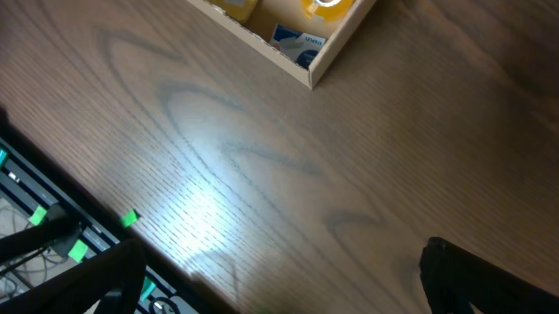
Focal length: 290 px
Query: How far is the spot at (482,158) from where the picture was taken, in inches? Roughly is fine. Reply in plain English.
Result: The spot at (482,158) is at a depth of 11 inches.
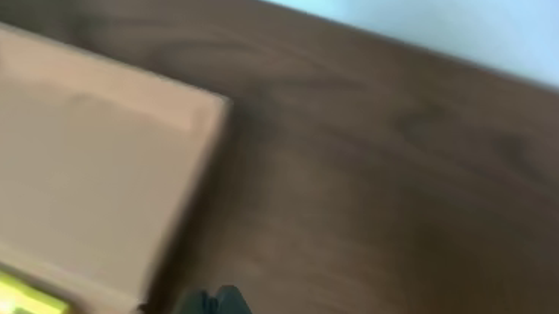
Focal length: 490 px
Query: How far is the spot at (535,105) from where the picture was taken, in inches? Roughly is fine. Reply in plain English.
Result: The spot at (535,105) is at a depth of 19 inches.
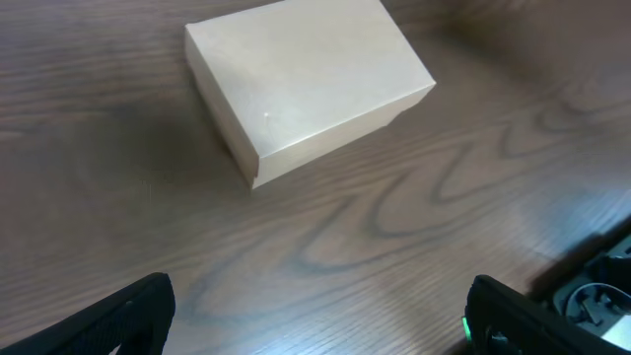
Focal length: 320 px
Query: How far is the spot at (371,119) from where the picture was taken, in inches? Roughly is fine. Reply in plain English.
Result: The spot at (371,119) is at a depth of 13 inches.
